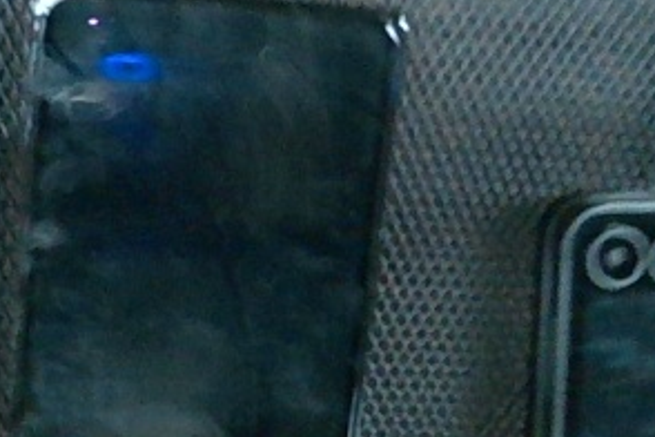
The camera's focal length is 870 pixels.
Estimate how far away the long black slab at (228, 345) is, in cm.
17.5
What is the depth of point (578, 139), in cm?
18.4
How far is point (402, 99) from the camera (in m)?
0.17
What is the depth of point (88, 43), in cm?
16.3
